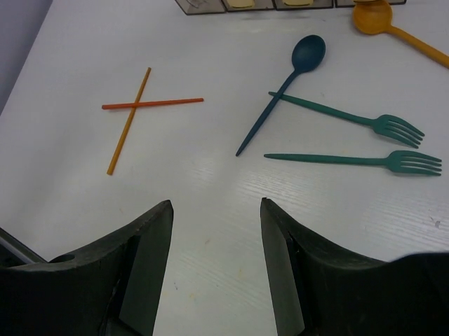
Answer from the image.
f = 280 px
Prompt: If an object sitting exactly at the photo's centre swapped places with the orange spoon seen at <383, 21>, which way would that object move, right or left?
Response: Right

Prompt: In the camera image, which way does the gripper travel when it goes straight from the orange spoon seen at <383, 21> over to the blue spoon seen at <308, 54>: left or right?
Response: Left

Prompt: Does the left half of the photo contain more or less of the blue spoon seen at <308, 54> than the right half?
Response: Less

